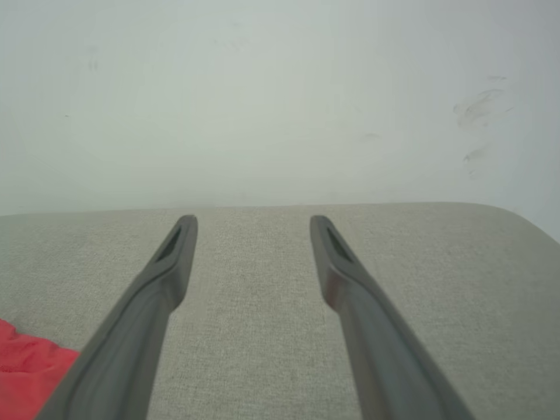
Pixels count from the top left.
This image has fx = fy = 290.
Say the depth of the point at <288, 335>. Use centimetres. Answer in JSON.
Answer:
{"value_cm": 26.5}
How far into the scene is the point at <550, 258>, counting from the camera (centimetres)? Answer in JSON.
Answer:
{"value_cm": 35.7}
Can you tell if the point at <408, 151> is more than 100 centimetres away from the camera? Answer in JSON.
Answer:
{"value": false}
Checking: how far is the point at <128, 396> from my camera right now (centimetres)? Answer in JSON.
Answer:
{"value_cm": 5.1}
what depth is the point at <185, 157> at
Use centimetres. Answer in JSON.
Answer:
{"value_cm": 61.2}
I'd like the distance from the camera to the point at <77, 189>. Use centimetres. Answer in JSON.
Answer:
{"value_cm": 66.4}
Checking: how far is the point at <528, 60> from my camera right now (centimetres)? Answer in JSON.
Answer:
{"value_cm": 49.9}
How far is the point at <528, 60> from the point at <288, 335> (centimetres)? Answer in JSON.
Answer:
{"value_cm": 60.1}
